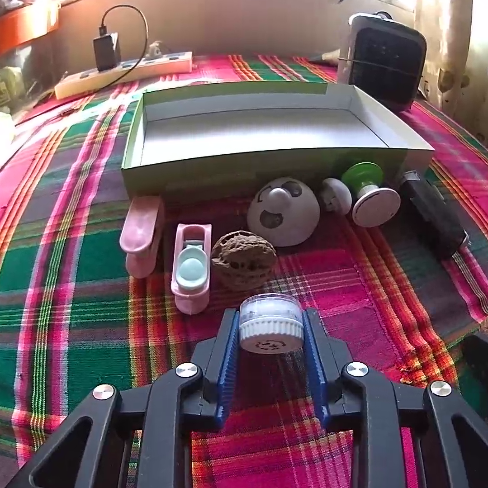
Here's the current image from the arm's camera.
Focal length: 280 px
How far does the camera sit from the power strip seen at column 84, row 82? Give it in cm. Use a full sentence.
The power strip seen at column 84, row 82 sits 33.4 cm from the camera.
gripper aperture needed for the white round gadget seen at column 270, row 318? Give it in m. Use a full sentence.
The real width of the white round gadget seen at column 270, row 318 is roughly 0.025 m.
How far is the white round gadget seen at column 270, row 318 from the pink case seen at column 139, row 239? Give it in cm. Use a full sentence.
The real-world distance between the white round gadget seen at column 270, row 318 and the pink case seen at column 139, row 239 is approximately 7.5 cm.
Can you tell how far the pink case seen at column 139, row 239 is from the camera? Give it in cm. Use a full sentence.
Measured from the camera, the pink case seen at column 139, row 239 is 12.8 cm away.
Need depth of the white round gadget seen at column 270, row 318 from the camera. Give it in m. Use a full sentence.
Measured from the camera, the white round gadget seen at column 270, row 318 is 0.106 m away.
